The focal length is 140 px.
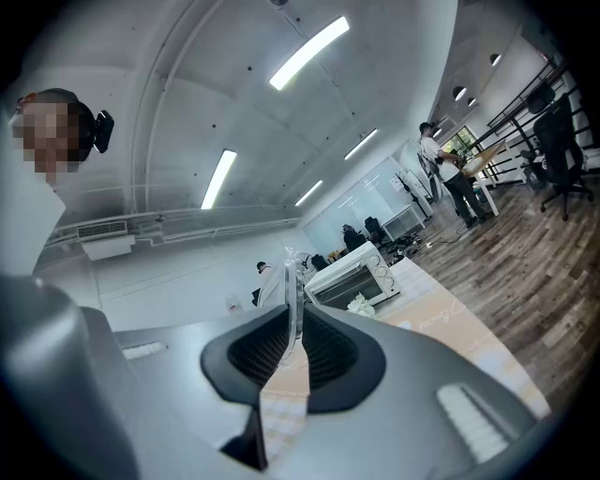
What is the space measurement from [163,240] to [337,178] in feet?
17.49

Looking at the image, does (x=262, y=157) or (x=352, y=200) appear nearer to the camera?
(x=262, y=157)

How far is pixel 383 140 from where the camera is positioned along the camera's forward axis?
12.253ft

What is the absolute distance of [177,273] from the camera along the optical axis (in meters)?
2.44

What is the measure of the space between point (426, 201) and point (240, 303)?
19.151 feet

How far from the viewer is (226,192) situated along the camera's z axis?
11.377 ft

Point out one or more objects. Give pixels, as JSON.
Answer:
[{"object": "clear plastic lid", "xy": [294, 277]}]

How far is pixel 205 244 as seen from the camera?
3224 mm

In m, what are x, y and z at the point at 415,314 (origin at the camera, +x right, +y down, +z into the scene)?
(0.426, 0.288, 0.373)

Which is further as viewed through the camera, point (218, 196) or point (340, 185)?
point (340, 185)

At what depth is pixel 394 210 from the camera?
3.92 metres

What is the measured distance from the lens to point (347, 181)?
467.9cm

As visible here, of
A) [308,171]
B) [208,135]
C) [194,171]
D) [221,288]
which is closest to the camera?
[208,135]

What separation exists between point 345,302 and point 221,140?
9.903ft

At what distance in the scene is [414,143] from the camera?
3222mm

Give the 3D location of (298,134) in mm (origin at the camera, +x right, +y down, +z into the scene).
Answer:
(69, -2461, 3094)

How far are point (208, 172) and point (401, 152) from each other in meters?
5.82

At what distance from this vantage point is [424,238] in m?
2.56
